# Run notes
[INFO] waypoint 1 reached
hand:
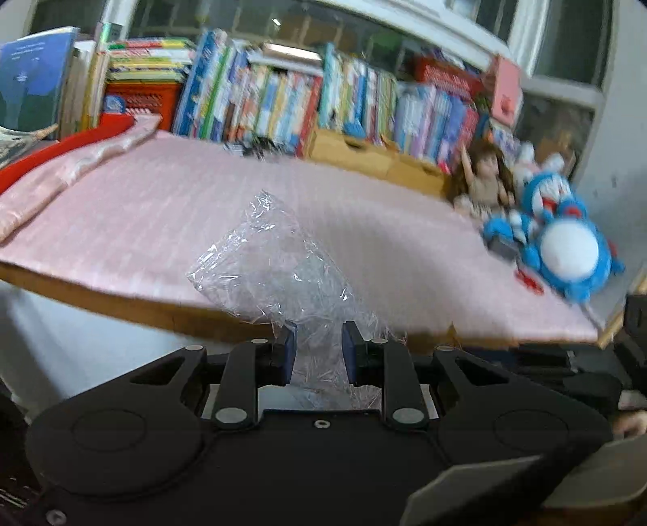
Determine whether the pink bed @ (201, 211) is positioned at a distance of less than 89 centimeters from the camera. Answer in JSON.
{"value": true}
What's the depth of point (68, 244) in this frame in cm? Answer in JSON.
{"value_cm": 22.4}
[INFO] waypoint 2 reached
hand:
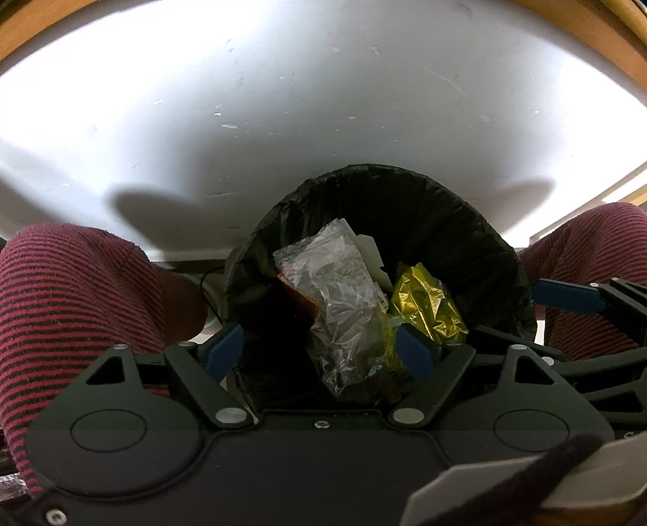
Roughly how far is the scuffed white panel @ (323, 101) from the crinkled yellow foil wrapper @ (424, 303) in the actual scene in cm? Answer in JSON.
{"value_cm": 23.6}
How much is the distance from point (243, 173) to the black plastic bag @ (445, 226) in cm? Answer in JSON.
{"value_cm": 24.9}
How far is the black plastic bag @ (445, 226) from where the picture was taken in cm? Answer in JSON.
{"value_cm": 30.4}
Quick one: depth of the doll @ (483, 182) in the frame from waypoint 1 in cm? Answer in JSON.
{"value_cm": 74.6}
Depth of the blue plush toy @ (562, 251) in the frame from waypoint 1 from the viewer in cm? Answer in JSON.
{"value_cm": 48.7}
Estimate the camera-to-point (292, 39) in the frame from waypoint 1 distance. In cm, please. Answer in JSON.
{"value_cm": 82.7}
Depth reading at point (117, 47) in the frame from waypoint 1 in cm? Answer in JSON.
{"value_cm": 51.1}
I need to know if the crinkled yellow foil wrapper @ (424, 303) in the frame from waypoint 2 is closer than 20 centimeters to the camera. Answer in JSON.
{"value": false}
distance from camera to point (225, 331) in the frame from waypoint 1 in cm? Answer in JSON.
{"value_cm": 25.5}
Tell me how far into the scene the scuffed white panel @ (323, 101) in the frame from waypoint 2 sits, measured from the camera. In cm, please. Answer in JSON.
{"value_cm": 26.0}
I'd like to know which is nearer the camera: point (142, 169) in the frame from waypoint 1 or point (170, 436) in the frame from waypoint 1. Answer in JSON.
{"value": "point (170, 436) in the frame from waypoint 1"}
